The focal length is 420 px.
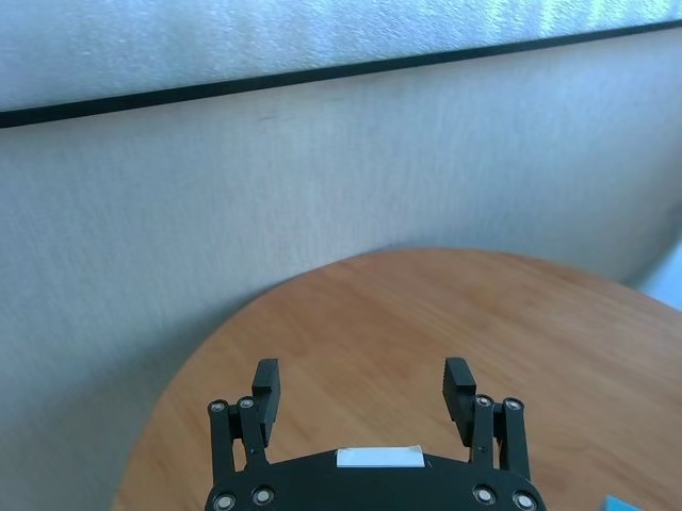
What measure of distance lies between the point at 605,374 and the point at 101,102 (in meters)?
0.502

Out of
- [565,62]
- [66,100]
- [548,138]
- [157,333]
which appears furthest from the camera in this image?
[548,138]

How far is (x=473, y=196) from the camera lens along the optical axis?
2.070 ft

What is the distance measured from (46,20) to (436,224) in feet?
1.632

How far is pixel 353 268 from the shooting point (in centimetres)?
54.9

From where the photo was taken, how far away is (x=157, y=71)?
1.105 feet

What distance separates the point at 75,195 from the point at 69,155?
3.6 cm

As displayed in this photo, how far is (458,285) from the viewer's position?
51.3 cm

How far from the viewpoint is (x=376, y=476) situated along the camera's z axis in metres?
0.109

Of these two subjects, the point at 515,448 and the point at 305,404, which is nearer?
the point at 515,448

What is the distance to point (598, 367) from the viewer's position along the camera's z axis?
401 millimetres

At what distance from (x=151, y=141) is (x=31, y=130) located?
0.090 m

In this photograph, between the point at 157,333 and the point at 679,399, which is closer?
the point at 679,399

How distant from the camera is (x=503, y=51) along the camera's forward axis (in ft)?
1.593

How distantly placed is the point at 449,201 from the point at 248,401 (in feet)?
1.728

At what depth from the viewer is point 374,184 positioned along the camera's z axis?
530 mm

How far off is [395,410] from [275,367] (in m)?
0.240

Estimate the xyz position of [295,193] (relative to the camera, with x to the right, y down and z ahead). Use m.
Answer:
(-0.046, -0.077, 0.482)

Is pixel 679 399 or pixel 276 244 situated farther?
pixel 276 244

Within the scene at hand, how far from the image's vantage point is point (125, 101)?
0.330 metres

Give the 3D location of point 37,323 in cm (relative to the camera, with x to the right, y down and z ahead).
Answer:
(-29.8, 6.3, 41.4)

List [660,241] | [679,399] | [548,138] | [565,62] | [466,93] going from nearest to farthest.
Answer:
[679,399]
[466,93]
[565,62]
[548,138]
[660,241]

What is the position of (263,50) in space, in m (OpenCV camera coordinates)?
(-0.064, -0.185, 0.367)
